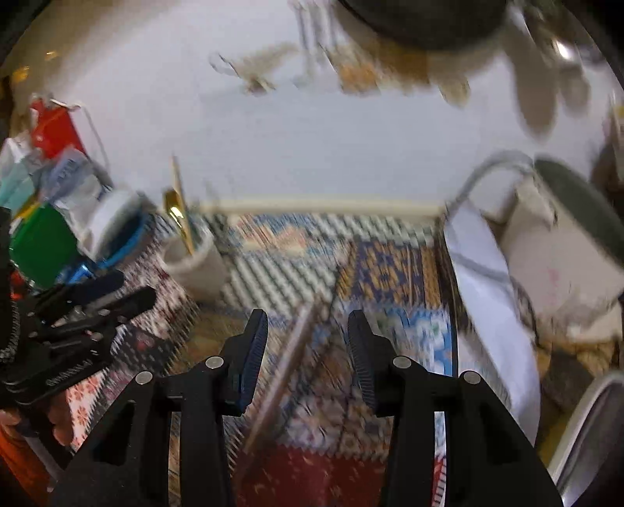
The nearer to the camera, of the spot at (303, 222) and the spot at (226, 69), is the spot at (226, 69).
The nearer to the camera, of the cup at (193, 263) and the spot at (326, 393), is the spot at (326, 393).
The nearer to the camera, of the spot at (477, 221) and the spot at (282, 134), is the spot at (477, 221).
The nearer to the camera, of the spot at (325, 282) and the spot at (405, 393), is the spot at (405, 393).
